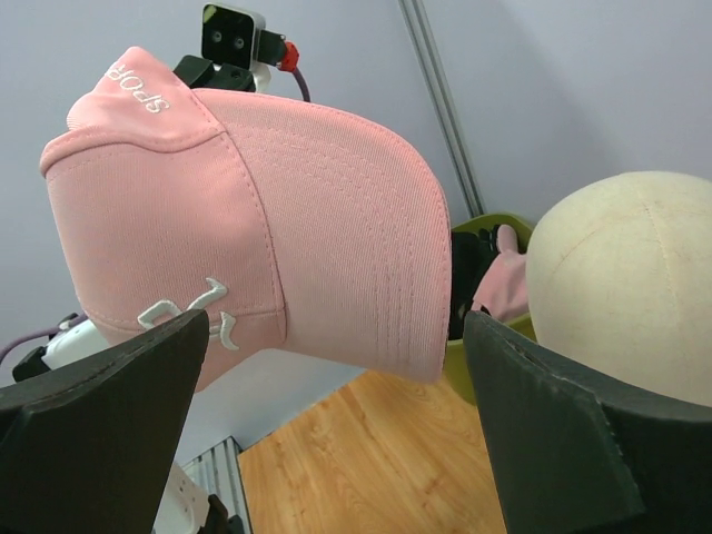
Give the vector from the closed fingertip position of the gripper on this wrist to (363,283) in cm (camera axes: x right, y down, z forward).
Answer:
(1.1, -1.1, 3.7)

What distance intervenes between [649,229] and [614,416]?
8.38 inches

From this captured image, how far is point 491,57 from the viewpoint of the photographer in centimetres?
73.2

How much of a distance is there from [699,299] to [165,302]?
0.258 m

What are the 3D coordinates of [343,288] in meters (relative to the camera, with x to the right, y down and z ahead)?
(-0.004, 0.011, 0.191)

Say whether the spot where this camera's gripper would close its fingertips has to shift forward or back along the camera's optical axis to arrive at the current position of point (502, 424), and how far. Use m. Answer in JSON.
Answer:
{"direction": "back", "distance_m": 0.036}

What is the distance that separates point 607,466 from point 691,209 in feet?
0.765

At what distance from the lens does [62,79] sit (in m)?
0.649

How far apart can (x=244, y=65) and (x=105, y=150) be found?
0.185 meters

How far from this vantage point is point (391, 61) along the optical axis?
2.781ft

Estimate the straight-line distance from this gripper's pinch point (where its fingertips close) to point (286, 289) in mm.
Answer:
59

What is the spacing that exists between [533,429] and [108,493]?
9.3 centimetres

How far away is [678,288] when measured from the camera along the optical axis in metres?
0.215

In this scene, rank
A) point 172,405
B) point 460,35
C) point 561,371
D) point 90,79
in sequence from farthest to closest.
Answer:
point 460,35, point 90,79, point 172,405, point 561,371

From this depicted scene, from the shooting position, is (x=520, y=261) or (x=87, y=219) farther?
(x=520, y=261)

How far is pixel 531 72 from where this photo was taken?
2.211 ft

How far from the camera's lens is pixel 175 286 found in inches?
7.74

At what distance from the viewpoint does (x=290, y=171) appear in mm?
188

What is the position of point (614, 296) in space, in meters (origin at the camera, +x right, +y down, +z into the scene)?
(0.140, 0.017, 0.229)

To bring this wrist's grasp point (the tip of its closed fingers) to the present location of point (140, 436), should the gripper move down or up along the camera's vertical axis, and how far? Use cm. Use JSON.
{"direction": "down", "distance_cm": 2.2}

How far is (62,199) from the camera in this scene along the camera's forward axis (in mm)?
188

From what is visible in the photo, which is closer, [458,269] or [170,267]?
[170,267]

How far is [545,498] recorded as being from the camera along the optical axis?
0.292 feet

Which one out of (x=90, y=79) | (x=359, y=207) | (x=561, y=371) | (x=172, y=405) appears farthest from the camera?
(x=90, y=79)

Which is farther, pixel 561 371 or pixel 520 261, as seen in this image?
pixel 520 261

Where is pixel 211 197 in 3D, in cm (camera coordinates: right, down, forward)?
(-6.2, -3.0, 19.2)

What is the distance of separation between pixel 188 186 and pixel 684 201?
0.871 feet
